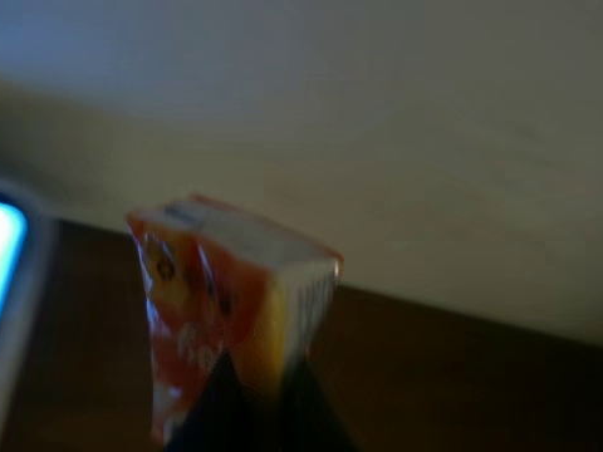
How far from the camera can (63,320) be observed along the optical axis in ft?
0.781

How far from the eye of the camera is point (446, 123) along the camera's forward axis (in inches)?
8.68

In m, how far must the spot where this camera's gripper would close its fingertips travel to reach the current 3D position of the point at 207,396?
0.026

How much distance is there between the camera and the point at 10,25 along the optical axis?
6.17 inches

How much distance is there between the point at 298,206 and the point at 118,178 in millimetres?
116

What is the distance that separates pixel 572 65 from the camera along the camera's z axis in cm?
19.6

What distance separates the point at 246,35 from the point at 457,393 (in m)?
0.379

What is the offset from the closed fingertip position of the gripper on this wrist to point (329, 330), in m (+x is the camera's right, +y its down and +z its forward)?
(0.033, 0.055, 0.258)

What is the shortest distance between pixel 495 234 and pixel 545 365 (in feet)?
0.951

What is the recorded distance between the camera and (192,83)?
188 millimetres

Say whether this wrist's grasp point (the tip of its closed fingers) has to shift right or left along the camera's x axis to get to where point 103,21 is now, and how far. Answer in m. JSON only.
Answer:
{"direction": "left", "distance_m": 0.072}

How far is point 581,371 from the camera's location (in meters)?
0.552

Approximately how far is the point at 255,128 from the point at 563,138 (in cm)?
16.7

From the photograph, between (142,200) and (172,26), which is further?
(142,200)

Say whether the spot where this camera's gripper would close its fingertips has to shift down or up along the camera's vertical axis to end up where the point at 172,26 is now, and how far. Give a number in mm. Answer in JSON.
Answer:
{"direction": "up", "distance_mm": 117}

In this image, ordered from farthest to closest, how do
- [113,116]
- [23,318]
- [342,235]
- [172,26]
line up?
[342,235], [23,318], [113,116], [172,26]

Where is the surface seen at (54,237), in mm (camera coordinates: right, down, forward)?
(-165, 8, 256)

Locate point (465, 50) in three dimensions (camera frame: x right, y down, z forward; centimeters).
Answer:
(7.1, -7.6, 18.4)

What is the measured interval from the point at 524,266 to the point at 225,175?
274 mm

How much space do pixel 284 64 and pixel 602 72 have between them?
146 millimetres

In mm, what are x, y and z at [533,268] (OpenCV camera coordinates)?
(198, 36, 371)

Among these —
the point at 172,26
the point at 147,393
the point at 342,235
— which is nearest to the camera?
the point at 172,26

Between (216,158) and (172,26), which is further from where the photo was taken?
(216,158)

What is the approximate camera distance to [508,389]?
1.483 ft

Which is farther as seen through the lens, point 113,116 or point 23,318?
point 23,318

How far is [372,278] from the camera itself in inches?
14.74

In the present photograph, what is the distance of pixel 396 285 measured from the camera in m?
0.393
